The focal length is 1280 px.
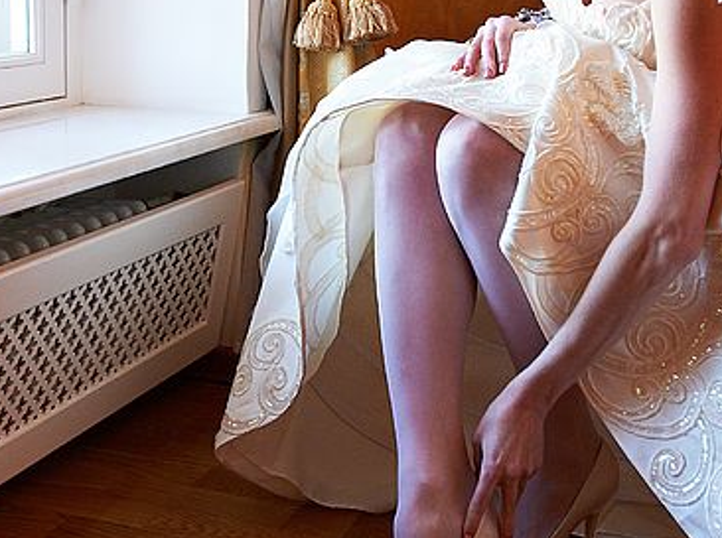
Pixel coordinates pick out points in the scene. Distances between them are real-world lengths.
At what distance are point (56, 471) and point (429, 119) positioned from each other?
82 cm

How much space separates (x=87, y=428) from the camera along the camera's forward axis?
1956 mm

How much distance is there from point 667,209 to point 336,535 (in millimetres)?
699

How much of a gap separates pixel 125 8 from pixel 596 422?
1.19 metres

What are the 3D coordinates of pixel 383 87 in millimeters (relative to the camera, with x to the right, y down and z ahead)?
(28, -225, 1568)

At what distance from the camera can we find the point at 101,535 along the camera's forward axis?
1.74 m

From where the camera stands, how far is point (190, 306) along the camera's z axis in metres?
2.19

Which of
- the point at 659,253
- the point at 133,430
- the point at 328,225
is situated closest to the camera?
the point at 659,253

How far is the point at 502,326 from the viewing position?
5.11 feet

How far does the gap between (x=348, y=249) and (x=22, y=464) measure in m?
0.55

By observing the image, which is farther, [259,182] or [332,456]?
[259,182]

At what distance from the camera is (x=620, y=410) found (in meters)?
1.39

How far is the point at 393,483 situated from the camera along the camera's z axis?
185cm

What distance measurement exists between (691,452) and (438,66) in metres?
0.61

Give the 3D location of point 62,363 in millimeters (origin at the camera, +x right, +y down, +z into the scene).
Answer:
(-426, 134, 1837)

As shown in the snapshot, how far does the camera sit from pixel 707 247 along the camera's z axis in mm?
1353

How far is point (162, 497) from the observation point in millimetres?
1853

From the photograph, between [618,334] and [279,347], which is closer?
[618,334]

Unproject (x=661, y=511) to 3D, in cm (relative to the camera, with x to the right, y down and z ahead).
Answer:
(41, 33, 175)

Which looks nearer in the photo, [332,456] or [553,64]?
[553,64]

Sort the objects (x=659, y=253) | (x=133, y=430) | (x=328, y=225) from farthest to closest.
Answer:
(x=133, y=430), (x=328, y=225), (x=659, y=253)

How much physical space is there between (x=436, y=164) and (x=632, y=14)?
288 mm

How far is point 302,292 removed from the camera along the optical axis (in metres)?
1.67
